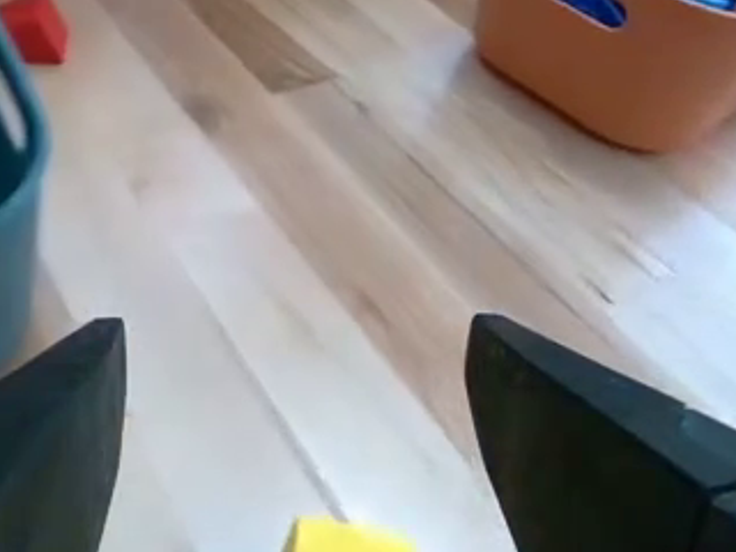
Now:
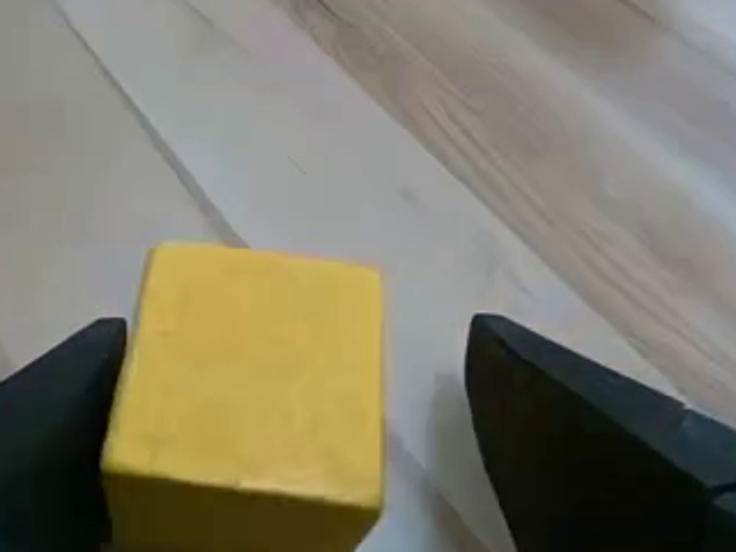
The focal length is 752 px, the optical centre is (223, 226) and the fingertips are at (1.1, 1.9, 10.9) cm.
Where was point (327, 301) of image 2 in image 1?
out of view
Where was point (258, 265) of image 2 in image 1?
[353, 535]
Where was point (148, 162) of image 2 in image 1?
[269, 432]
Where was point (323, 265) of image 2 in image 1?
[384, 536]
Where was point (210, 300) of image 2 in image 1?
out of view
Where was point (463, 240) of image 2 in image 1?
[461, 502]
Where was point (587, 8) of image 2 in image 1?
[550, 317]
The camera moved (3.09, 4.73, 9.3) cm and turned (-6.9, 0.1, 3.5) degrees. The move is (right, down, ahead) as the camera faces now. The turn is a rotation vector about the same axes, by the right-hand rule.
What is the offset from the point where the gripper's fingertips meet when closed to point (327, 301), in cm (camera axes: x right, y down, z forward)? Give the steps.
Same point in image 1: out of view, so can't triangulate
Depth by eye ≈ 9.2 cm
Right of the camera = (x − centre x) × depth / focal length = (327 − 223) × 9.2 / 752 = 1.3 cm
Down from the camera = (y − centre y) × depth / focal length = (301 − 226) × 9.2 / 752 = 0.9 cm
Offset = (right, down, depth) − fingertips = (1.3, 0.9, 9.2) − (1.1, 1.9, 10.9) = (0.2, -1.0, -1.7) cm
Would the fingertips close on that exact spot? maybe
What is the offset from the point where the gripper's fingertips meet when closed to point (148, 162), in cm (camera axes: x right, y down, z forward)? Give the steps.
Same point in image 1: (269, 432)
Lens distortion: small
Without the rotation = (269, 432) rotated by (6.9, -0.1, -3.5) degrees = (276, 334)
Parallax in y = 334 − 162 = 172 px
Pixels from centre = 334 − 226 = 108 px
Depth = (focal length × move down − pixels from centre × move ahead) / parallax = (752 × 4.73 − 108 × 9.3) / 172 = (3556.96 − 1004.4) / 172 = 2552.56 / 172 = 14.8 cm
Right of the camera = (x − centre x) × depth / focal length = (148 − 223) × 14.8 / 752 = -1.5 cm
Down from the camera = (y − centre y) × depth / focal length = (162 − 226) × 14.8 / 752 = -1.3 cm
Offset = (right, down, depth) − fingertips = (-1.5, -1.3, 14.8) − (1.1, 1.9, 10.9) = (-2.6, -3.2, 3.9) cm
Would the fingertips close on that exact spot? no
